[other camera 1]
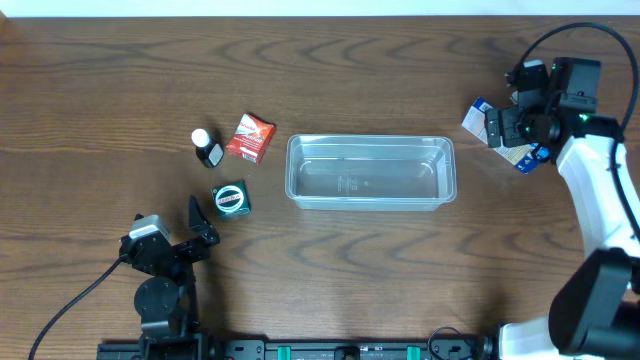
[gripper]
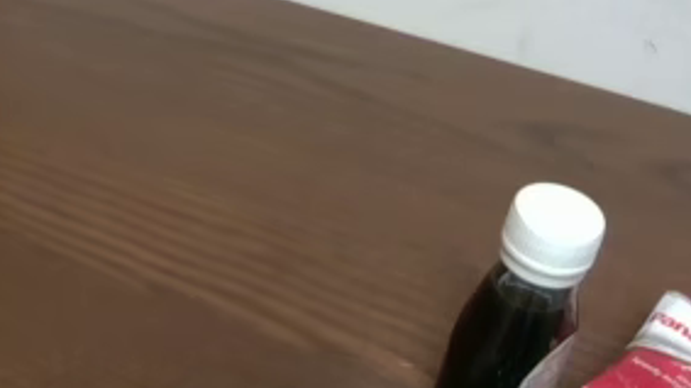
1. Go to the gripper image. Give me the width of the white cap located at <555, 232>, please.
approx. 2.9 cm
